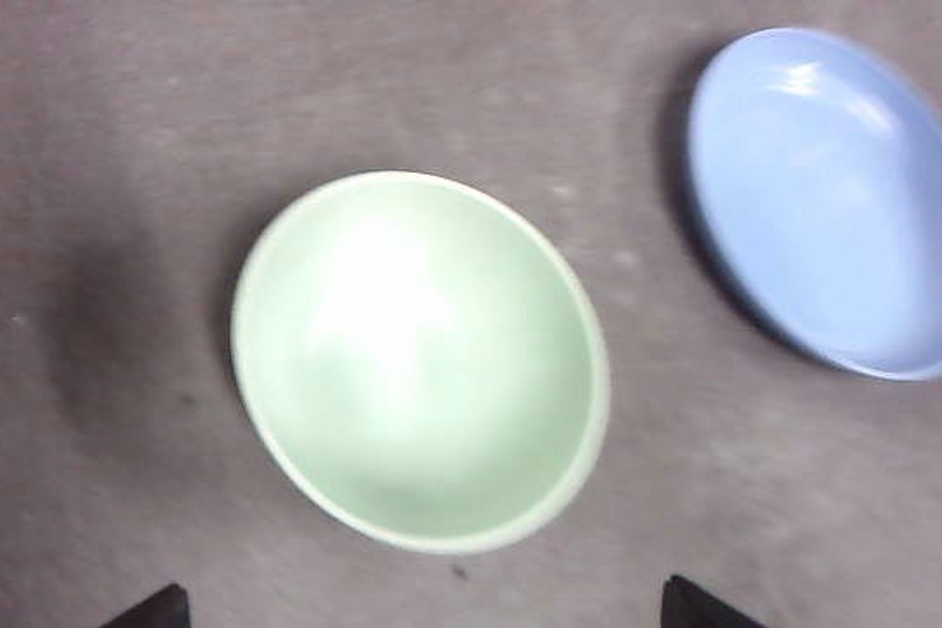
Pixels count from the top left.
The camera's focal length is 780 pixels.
Need to move the gripper away from the plate @ x=839, y=199 — which way sideways should it go? Answer in JSON.
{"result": "left"}
For the plate @ x=839, y=199 to reach the bowl @ x=421, y=359, which vertical direction in the image does it need to move? Answer in JSON.
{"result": "down"}
Taking the plate @ x=839, y=199 as reference, does the bowl @ x=421, y=359 lie to the right or left of it in the picture? Answer in JSON.
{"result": "left"}
Suppose the gripper extends 300 millimetres forward. Do the fingertips end up short of the point level with the bowl @ x=421, y=359? Answer in JSON.
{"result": false}
